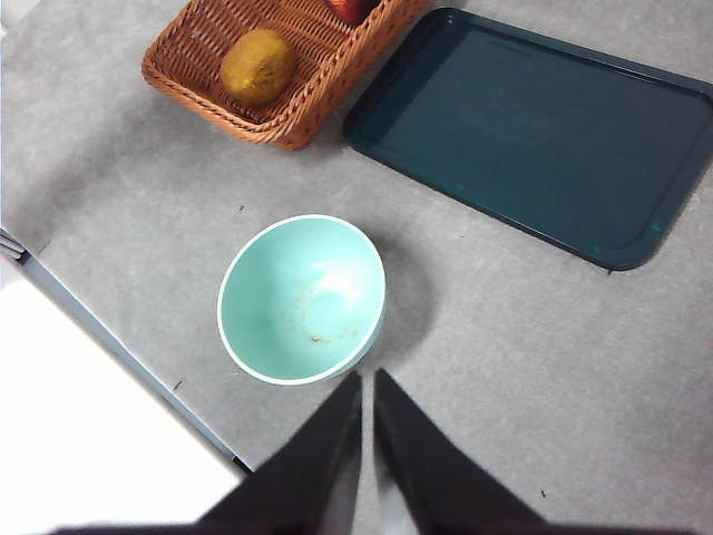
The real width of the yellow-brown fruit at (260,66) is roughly 5.6 centimetres.
